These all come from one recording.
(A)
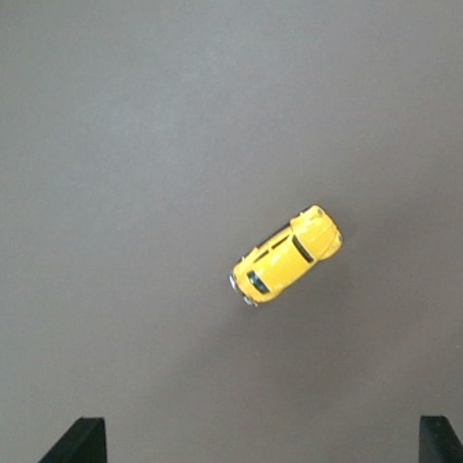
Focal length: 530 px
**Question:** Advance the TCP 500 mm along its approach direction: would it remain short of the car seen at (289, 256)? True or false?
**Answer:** false

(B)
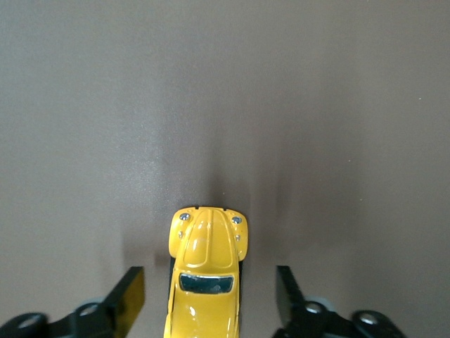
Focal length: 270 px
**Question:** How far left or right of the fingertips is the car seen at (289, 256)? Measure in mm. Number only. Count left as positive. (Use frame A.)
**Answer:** -3

